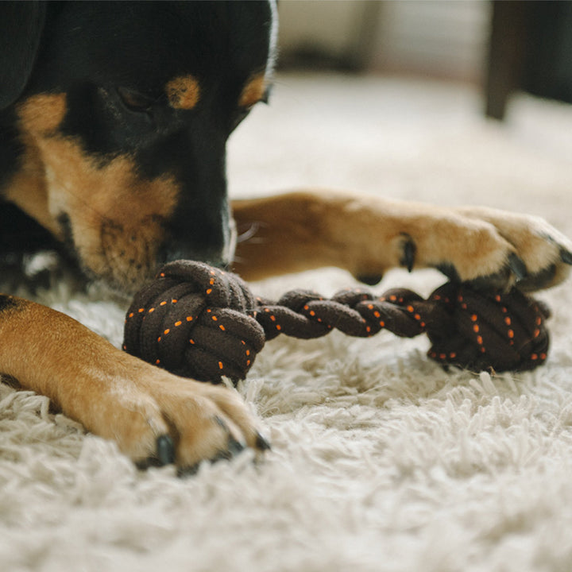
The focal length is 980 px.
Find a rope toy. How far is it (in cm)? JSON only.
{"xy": [241, 321], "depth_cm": 47.7}
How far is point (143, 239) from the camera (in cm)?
58.0
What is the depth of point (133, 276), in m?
0.585
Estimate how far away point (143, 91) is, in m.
0.567
